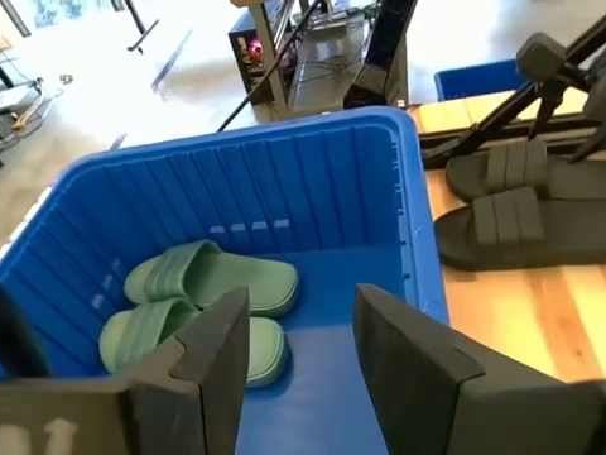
**Question:** From where this photo was taken, how far away is pixel (254, 362)?
**Answer:** 45.5 centimeters.

**Question:** In this picture, how far from the camera is pixel (273, 183)?
**Answer:** 50.6 centimeters.

**Question:** Work out how far pixel (505, 271) is from the camera's viewpoint.
**Answer:** 51.4 centimeters.

